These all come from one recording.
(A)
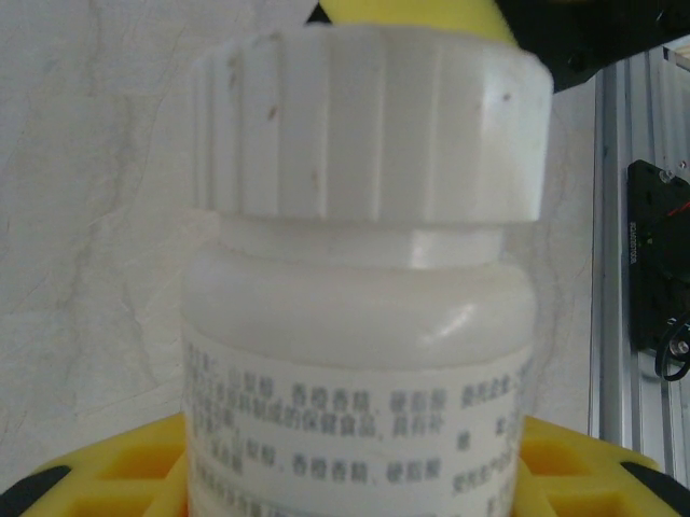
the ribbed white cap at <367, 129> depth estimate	4.7 cm
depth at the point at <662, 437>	32.2 cm
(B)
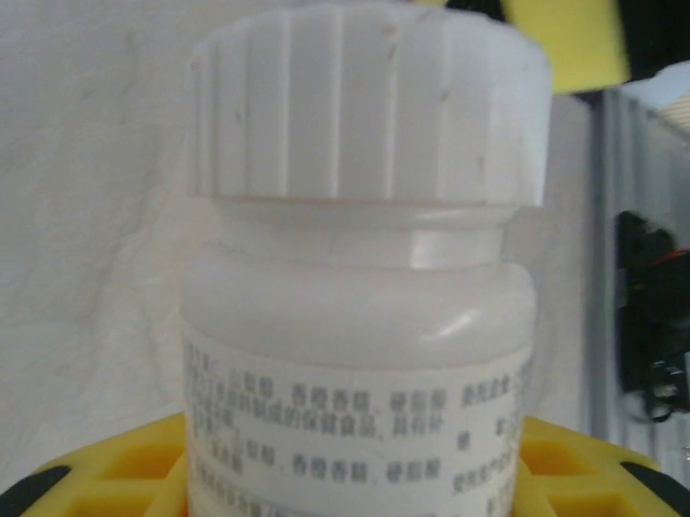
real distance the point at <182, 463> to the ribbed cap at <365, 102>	5.9 cm
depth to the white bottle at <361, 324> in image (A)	4.7 cm
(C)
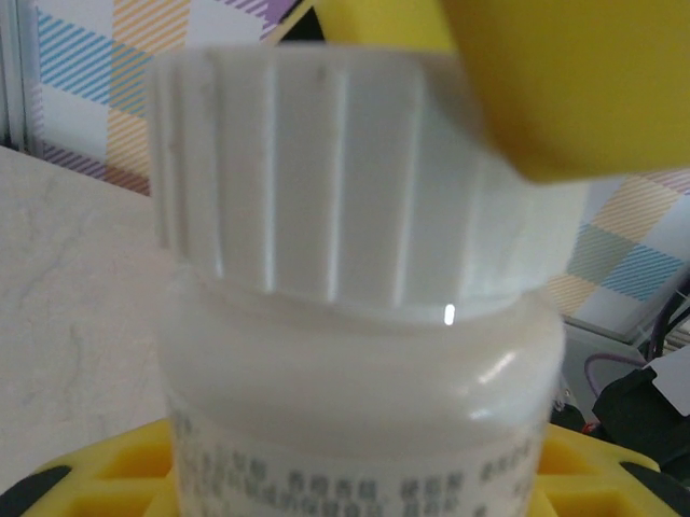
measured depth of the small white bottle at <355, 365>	4.8 cm
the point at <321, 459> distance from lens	4.8 cm
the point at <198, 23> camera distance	51.1 cm
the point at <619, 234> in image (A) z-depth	38.6 cm
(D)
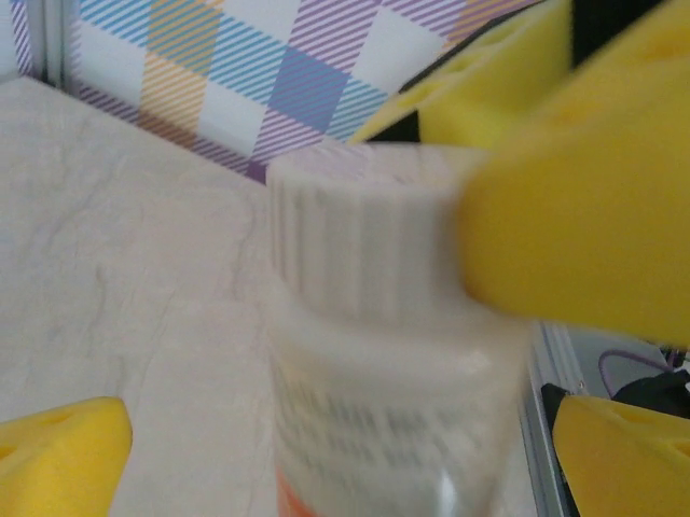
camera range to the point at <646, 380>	38.0 cm
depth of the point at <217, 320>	39.9 cm
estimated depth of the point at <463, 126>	8.6 cm
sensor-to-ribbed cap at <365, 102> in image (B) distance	4.6 cm
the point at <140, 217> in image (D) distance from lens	45.1 cm
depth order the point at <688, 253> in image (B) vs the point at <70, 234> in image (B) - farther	The point at <688, 253> in image (B)
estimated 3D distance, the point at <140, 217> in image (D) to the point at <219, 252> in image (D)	9.1 cm
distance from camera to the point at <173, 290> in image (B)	27.4 cm
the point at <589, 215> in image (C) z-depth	61.1 cm
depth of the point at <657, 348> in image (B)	36.8 cm
